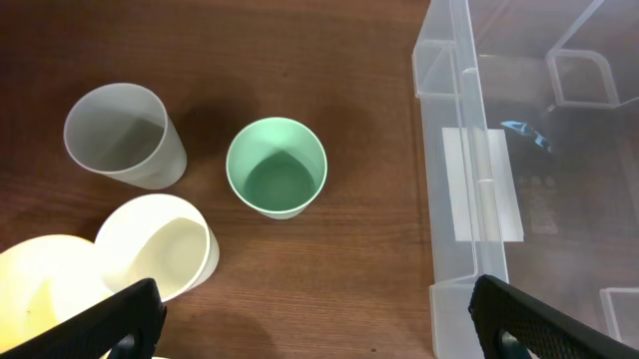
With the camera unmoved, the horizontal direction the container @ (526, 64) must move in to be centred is left.
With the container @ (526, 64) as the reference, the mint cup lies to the left in the picture.
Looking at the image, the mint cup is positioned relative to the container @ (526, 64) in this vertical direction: down.
